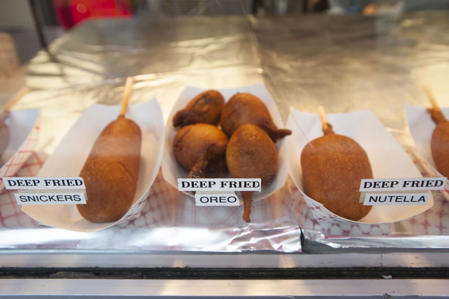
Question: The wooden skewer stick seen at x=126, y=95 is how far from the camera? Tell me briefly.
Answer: Depth: 0.600 meters.

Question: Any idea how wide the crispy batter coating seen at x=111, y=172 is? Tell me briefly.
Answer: Just about 0.061 meters.

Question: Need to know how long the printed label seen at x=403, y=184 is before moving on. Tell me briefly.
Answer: It comes to about 0.085 meters.

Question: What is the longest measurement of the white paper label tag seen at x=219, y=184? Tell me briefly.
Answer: I'd guess 0.083 meters.

